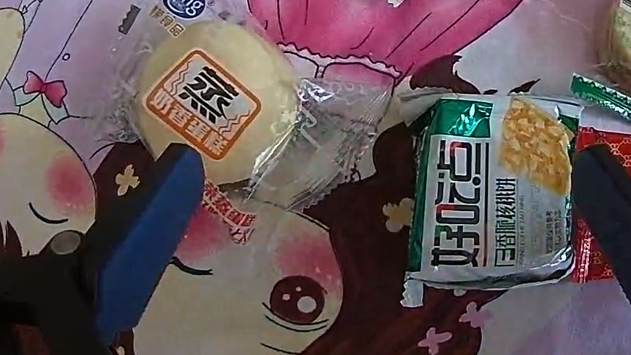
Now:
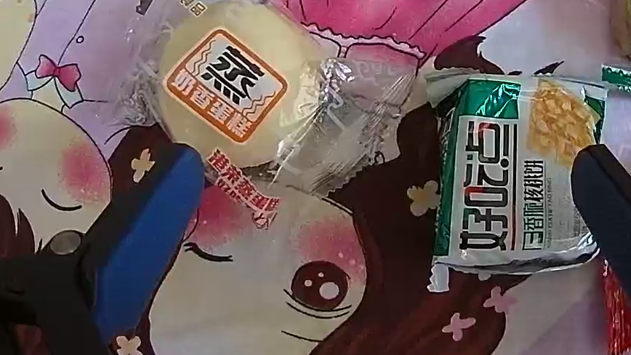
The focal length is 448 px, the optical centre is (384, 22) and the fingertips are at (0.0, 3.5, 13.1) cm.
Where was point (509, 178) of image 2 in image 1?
[481, 196]
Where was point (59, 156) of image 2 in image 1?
[45, 170]
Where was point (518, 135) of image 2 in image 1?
[490, 154]
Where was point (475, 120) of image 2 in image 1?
[446, 139]
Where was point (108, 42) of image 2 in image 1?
[92, 60]
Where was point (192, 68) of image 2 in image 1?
[170, 87]
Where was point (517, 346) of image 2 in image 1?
out of view
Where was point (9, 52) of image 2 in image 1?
out of view
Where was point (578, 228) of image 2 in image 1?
[551, 245]
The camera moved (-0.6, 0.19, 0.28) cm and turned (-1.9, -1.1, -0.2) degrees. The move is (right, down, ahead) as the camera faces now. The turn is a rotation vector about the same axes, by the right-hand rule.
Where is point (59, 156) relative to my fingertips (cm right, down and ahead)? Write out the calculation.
Same point in image 1: (45, 170)
Lens distortion: too large to triangulate
Depth by eye ≈ 14.6 cm
Right of the camera ≈ -13.8 cm
Down from the camera ≈ 5.6 cm
Offset = (right, down, depth) - fingertips = (-13.8, 5.6, 14.6) - (0.0, 3.5, 13.1) = (-13.8, 2.1, 1.5) cm
Between the fingers? no
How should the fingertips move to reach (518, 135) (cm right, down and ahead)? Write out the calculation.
Same point in image 1: (490, 154)
Lens distortion: too large to triangulate
Depth by eye ≈ 13.4 cm
Right of the camera ≈ 4.2 cm
Down from the camera ≈ 3.6 cm
Offset = (right, down, depth) - fingertips = (4.2, 3.6, 13.4) - (0.0, 3.5, 13.1) = (4.2, 0.1, 0.3) cm
Between the fingers? maybe
